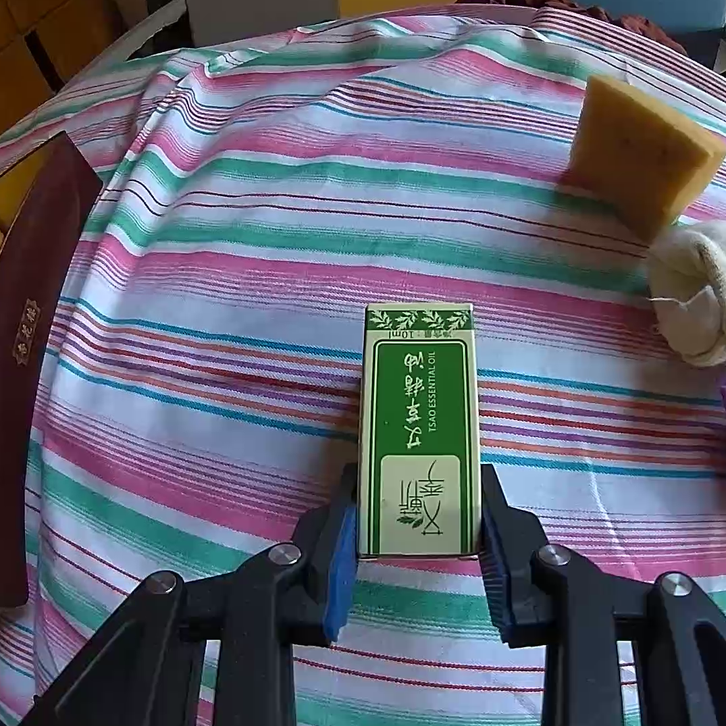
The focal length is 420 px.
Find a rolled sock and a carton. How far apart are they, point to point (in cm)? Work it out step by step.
Rolled sock: at (714, 292), depth ≈ 11.9 cm
Carton: at (421, 427), depth ≈ 10.4 cm
Gap across the image ≈ 11.3 cm
Depth gap = 11.9 - 10.4 = 1.5 cm
Total distance = √(gap across the image² + depth gap²) = √(11.3² + 1.5²) = 11.4 cm
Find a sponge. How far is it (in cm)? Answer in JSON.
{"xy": [643, 163], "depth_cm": 15.4}
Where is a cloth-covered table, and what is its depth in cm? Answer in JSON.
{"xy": [265, 217], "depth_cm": 18.0}
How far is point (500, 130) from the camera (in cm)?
20.7
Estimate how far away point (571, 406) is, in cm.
14.4
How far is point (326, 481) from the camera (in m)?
0.13
